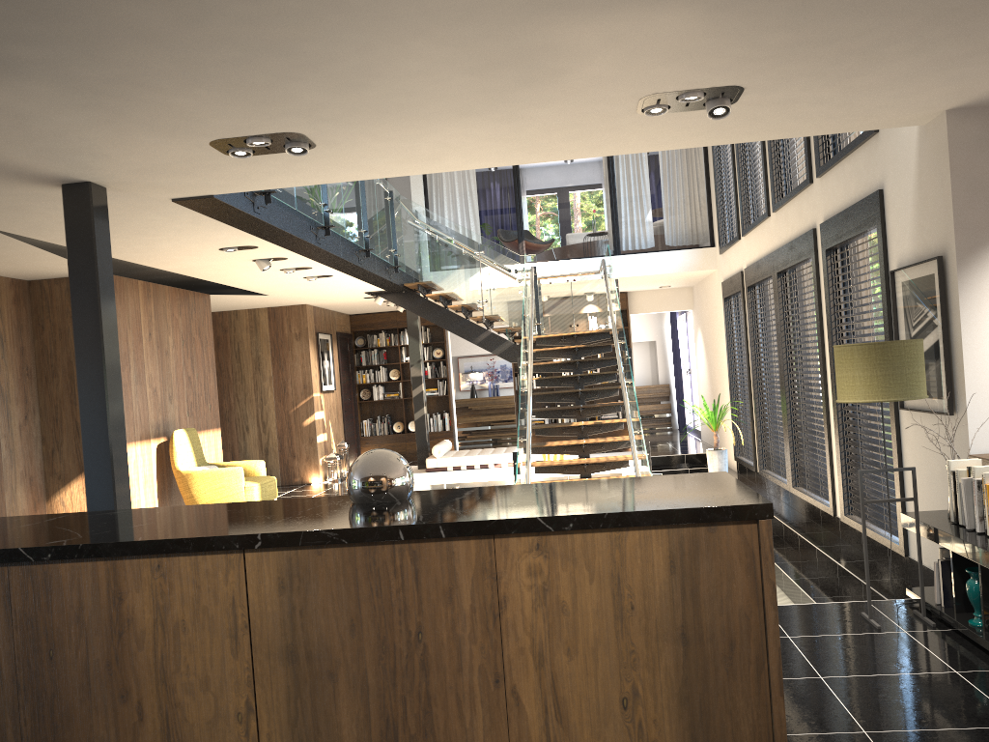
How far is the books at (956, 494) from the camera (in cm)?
437.3
